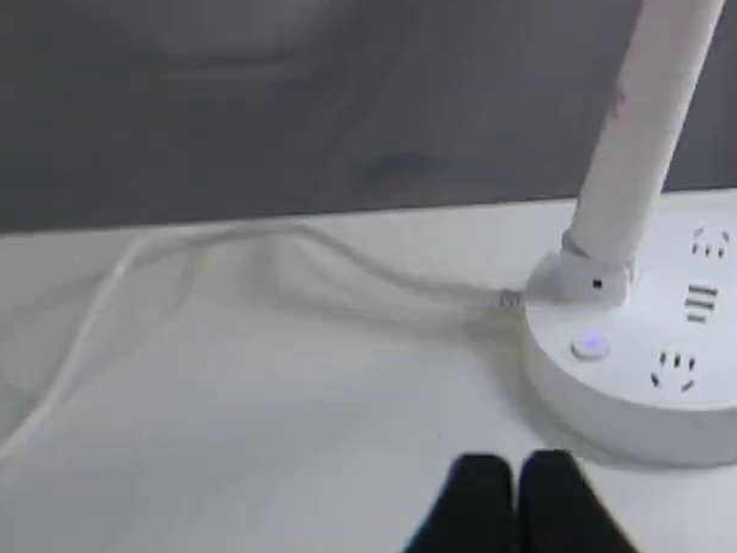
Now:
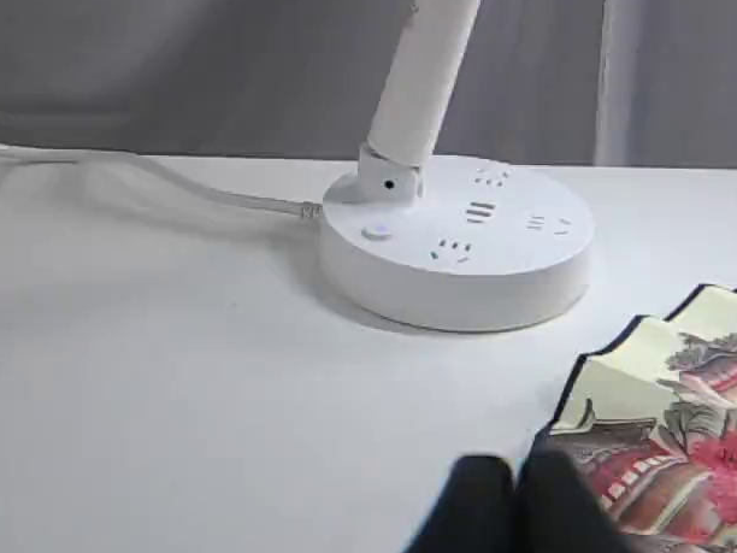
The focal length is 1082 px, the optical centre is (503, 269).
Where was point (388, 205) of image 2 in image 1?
[597, 306]
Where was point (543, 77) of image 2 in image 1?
out of view
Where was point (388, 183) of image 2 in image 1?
[596, 283]
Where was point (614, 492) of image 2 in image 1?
out of view
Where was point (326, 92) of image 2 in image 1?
[506, 29]
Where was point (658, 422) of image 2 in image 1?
out of view
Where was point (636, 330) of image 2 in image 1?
out of view
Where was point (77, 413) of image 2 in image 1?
out of view
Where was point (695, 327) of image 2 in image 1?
out of view
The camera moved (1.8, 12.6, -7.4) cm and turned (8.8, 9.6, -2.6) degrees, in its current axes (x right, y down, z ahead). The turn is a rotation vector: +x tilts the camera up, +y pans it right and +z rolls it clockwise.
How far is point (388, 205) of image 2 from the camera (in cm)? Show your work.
Same point in image 1: (597, 306)
Lens distortion: small
Corrected for the turn = (597, 306) rotated by (-8.8, -9.6, 2.6) degrees = (409, 475)
Parallax in y = 475 - 205 = 270 px
Pixels from centre = 475 - 269 = 206 px
Depth = (focal length * move down - pixels from centre * move ahead) / parallax = (1082 * 12.6 - 206 * (-7.4)) / 270 = (13633.2 - (-1524.4)) / 270 = 15157.6 / 270 = 56.1 cm
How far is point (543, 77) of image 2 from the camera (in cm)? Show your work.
Same point in image 1: out of view, so can't triangulate
Depth by eye ≈ 127.7 cm
